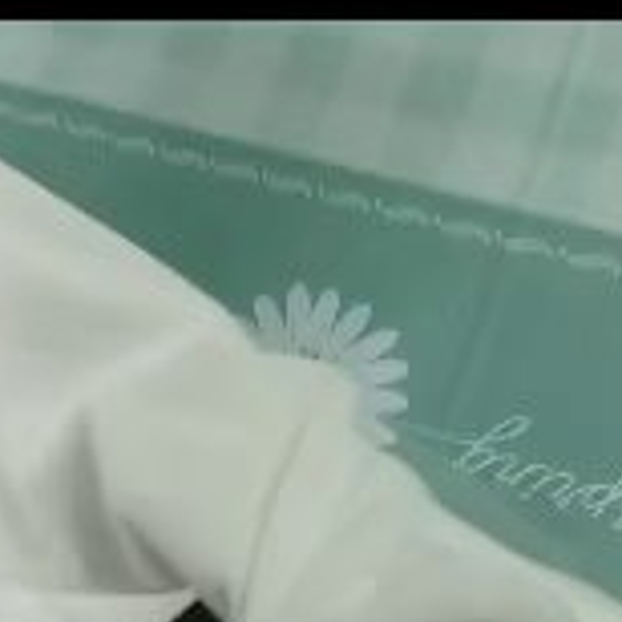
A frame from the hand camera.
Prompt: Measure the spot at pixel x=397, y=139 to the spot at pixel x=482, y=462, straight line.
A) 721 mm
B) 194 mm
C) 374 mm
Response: B) 194 mm

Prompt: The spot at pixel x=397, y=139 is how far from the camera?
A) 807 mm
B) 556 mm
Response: B) 556 mm

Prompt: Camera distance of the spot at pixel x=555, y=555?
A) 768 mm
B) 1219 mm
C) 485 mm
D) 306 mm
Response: C) 485 mm

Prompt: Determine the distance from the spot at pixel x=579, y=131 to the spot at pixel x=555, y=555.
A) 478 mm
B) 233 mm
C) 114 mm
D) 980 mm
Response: B) 233 mm

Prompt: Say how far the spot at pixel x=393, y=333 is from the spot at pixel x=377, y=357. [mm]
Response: 16 mm

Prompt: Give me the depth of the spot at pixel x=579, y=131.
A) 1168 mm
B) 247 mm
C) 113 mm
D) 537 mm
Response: D) 537 mm

